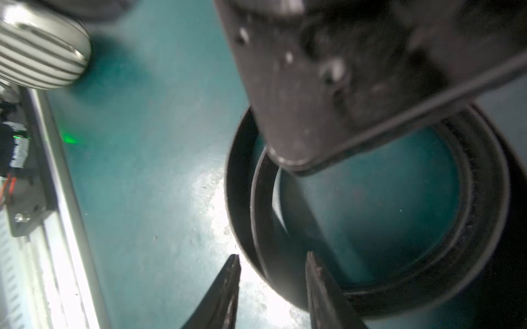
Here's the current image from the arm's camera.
Question: What offset, measured in the gripper's frame, separates the fingertips from the half-rolled belt at column 482, row 217 in cm? Count right and down and forward as positive.
Answer: +13, -1, +2

